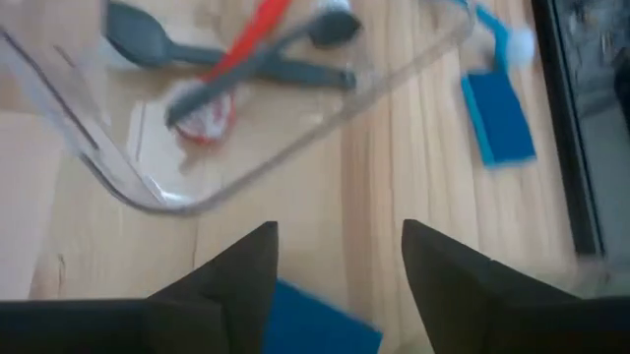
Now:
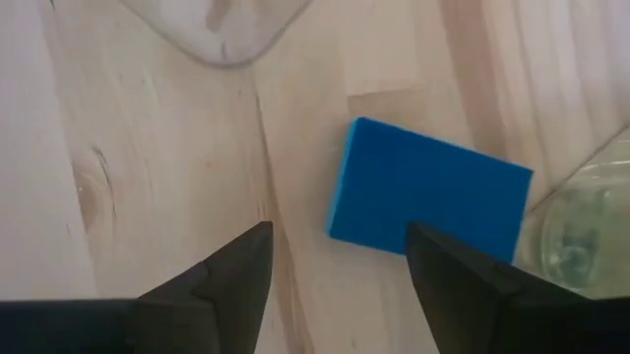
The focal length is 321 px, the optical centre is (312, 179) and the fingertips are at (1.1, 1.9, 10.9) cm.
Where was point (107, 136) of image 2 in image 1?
[73, 246]
